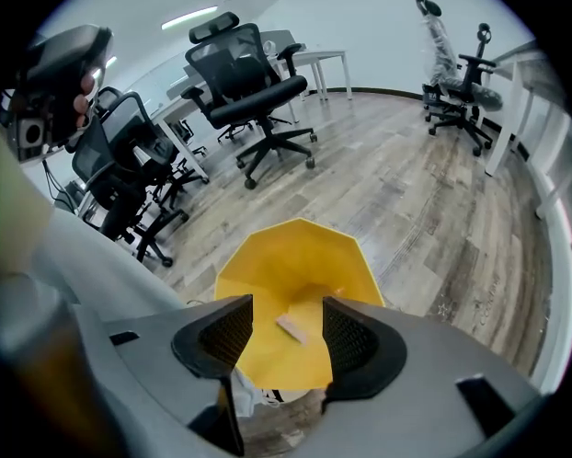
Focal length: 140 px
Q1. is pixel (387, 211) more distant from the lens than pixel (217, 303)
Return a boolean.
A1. True

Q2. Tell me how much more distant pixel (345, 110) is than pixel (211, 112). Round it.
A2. Approximately 0.77m.

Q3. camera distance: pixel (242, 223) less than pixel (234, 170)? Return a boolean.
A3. True

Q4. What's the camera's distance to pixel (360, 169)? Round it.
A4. Estimated at 0.64m.

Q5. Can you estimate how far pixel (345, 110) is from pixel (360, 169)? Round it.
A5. About 1.27m apart.

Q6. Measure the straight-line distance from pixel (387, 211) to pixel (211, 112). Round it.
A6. roughly 0.88m

